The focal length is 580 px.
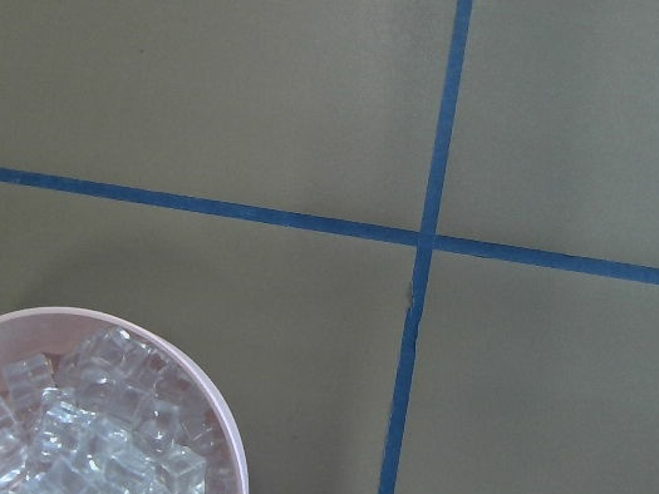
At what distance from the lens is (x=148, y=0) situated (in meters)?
0.422

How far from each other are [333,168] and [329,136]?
0.076 feet

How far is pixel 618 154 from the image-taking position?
376mm

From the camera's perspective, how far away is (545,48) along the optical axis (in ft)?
1.277

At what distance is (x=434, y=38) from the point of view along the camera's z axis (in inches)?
15.66

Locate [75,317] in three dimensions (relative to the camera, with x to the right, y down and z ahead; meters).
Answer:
(-0.133, 0.037, 0.305)

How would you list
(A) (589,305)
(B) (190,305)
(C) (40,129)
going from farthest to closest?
(C) (40,129), (B) (190,305), (A) (589,305)

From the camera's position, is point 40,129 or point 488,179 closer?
point 488,179

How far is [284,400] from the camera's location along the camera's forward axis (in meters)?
0.379

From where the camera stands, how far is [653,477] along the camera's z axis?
1.157 ft

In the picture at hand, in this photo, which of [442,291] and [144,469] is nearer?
[144,469]

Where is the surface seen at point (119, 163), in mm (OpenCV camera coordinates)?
(-147, -59, 410)

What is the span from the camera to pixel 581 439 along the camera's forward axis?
359 mm

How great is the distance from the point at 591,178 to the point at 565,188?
18mm

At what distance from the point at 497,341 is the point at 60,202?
31.3 cm

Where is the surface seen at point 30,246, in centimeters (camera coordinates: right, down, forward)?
(-21.0, 0.0, 40.9)

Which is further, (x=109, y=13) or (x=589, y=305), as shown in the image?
(x=109, y=13)

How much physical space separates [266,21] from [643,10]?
25.5 cm

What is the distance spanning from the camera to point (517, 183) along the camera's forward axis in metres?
0.381

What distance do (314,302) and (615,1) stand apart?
0.938ft

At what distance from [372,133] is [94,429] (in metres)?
0.252

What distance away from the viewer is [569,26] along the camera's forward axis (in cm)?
39.0

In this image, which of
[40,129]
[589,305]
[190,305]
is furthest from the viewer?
[40,129]
